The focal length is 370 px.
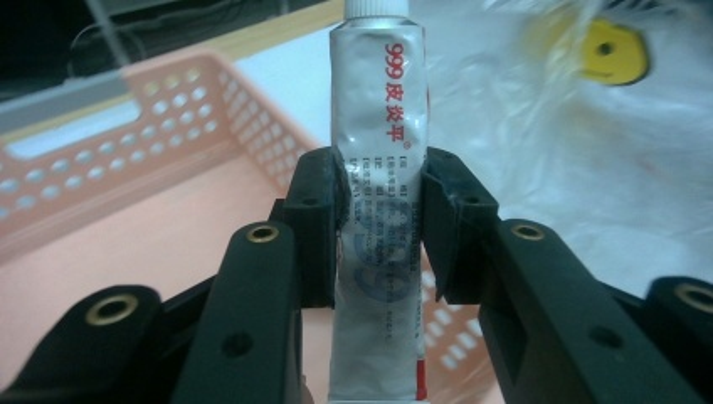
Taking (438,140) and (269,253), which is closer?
(269,253)

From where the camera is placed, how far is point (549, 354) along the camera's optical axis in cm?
5.3

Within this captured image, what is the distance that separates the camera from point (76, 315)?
5.7 cm

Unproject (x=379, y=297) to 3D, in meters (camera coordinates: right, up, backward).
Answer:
(0.006, -0.026, -0.102)

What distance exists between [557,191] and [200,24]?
80.17 inches

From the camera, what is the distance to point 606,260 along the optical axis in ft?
0.862

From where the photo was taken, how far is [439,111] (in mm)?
358

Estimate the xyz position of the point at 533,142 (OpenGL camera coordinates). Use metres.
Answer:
(0.164, 0.056, -0.336)

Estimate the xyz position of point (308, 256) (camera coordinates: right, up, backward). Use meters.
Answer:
(-0.011, -0.012, -0.081)

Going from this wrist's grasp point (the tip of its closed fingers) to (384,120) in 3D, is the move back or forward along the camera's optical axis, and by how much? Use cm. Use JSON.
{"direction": "back", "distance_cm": 2.4}

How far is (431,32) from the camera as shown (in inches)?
16.80

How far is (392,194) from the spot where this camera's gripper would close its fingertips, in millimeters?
14

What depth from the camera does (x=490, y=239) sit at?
0.254 ft

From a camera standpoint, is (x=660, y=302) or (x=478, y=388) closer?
(x=660, y=302)

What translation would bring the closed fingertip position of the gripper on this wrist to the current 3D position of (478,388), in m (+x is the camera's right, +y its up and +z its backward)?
(0.049, -0.086, -0.051)

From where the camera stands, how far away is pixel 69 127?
1.078 ft

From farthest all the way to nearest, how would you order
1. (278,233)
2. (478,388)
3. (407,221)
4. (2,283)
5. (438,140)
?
(438,140) > (2,283) > (478,388) > (407,221) > (278,233)

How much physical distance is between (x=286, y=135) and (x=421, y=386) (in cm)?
16.3

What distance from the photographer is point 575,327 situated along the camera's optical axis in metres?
0.052

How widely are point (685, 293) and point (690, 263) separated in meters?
0.274

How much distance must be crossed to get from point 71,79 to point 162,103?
5.392ft

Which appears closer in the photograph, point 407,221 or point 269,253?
point 269,253

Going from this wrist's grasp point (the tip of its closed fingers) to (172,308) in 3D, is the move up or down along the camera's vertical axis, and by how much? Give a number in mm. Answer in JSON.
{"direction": "down", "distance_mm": 24}

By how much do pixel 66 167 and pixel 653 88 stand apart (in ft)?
1.825

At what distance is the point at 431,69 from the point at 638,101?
22.1 centimetres

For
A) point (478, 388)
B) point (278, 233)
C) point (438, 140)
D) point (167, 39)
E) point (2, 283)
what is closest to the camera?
point (278, 233)

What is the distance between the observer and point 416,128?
0.275 feet
